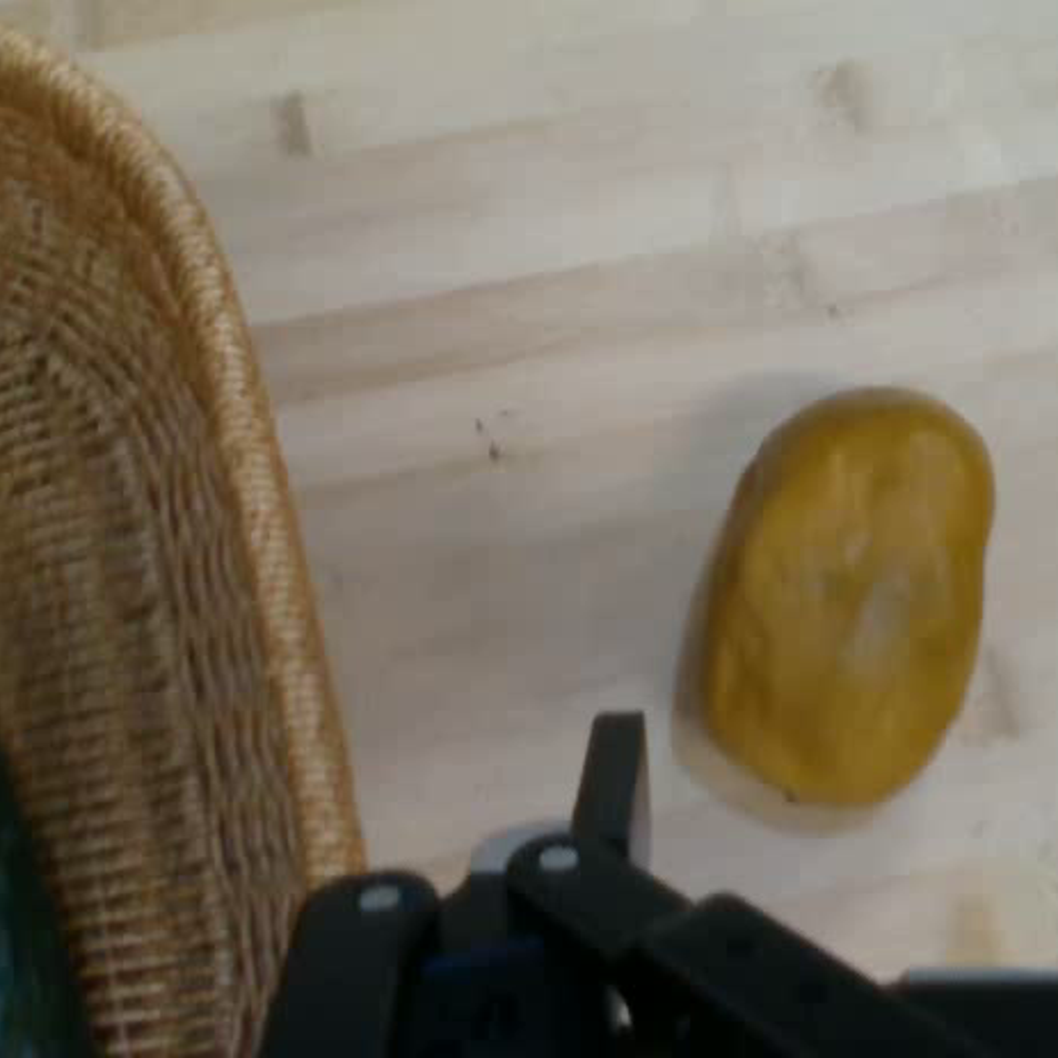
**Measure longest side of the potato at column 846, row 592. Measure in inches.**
I'd put the potato at column 846, row 592 at 3.6 inches.

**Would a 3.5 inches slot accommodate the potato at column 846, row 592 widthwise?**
Yes.

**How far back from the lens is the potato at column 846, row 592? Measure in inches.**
It's roughly 11.2 inches from the lens.

